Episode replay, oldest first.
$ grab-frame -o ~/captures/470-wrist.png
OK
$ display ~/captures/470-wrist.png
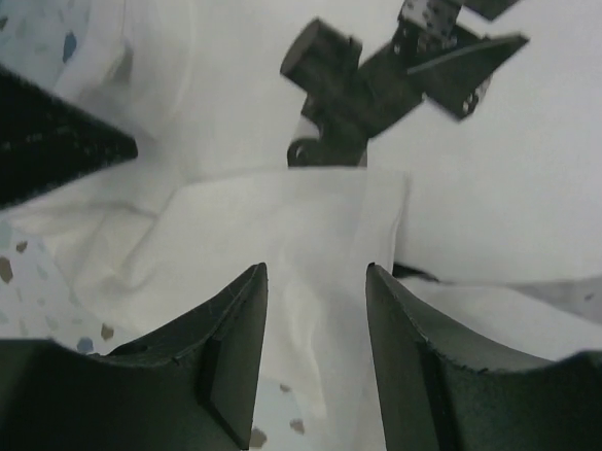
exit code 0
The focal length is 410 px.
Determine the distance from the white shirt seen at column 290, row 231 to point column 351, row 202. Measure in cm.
3.9

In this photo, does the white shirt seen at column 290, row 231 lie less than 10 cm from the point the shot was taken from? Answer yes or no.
No.

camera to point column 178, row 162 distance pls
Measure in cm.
25.8

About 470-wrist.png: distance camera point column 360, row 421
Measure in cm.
21.8

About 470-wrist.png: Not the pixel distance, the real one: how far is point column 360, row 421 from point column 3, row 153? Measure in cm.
21.4

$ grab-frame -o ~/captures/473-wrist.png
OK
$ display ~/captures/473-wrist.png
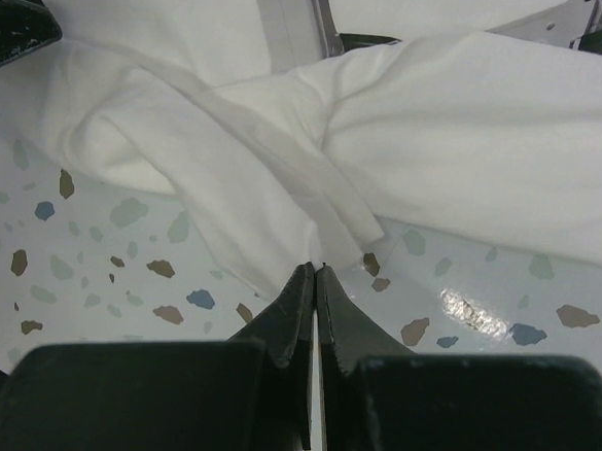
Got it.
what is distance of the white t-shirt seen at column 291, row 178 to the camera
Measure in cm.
21.0

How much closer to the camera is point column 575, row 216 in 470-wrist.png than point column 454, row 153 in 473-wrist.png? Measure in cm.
2.8

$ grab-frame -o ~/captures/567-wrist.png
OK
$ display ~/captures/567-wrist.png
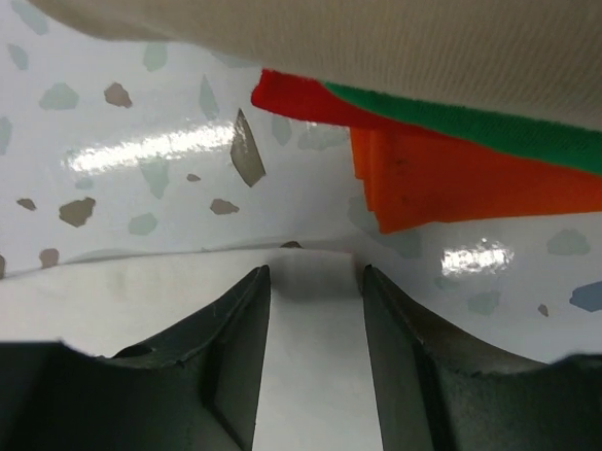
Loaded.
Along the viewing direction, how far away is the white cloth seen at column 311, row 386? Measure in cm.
17.1

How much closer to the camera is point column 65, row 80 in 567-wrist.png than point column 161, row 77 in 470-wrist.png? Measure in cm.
10.6

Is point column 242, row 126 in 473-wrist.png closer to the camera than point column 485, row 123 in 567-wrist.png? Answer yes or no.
No.

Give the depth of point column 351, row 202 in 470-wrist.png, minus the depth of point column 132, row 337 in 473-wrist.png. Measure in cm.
-6.0

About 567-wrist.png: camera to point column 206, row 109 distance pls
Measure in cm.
14.7

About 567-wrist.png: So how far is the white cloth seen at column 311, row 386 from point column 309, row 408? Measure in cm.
1.1

